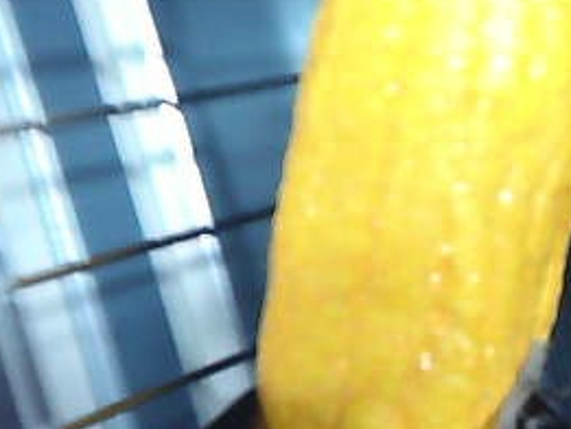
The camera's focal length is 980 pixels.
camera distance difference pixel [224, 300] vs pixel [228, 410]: 0.10 metres
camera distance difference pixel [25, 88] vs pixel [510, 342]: 0.12 metres
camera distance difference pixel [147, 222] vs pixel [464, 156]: 0.12 metres
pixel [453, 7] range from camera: 0.11 metres
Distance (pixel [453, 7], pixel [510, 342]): 0.04 metres
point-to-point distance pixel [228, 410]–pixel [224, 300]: 0.10 metres
